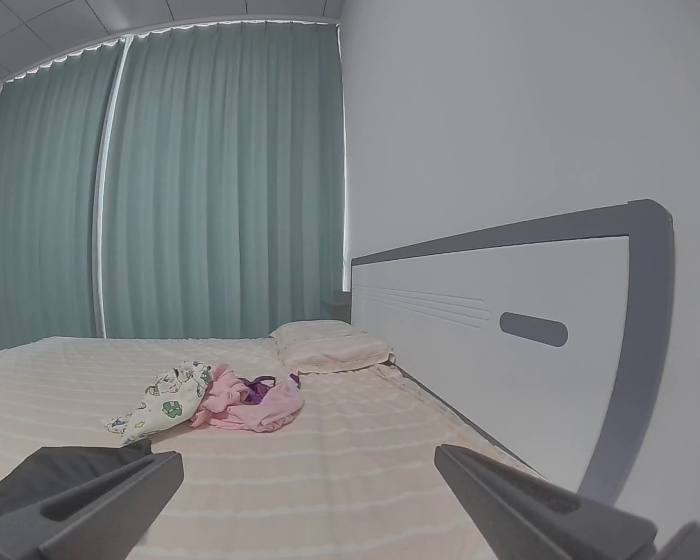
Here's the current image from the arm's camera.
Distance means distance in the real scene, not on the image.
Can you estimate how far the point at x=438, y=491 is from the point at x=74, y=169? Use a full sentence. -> A straight line from the point at x=74, y=169 to the point at x=438, y=491 would be 275cm long.
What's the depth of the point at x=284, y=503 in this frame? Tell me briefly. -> The point at x=284, y=503 is at a depth of 34cm.
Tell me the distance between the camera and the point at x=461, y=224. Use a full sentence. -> Judging by eye, the point at x=461, y=224 is 70cm from the camera.
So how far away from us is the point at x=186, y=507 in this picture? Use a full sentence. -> Looking through the camera, the point at x=186, y=507 is about 29cm away.
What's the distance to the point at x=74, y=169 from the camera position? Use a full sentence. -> From where the picture was taken, the point at x=74, y=169 is about 142cm away.
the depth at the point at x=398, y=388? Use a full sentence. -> In camera coordinates, the point at x=398, y=388 has a depth of 84cm.
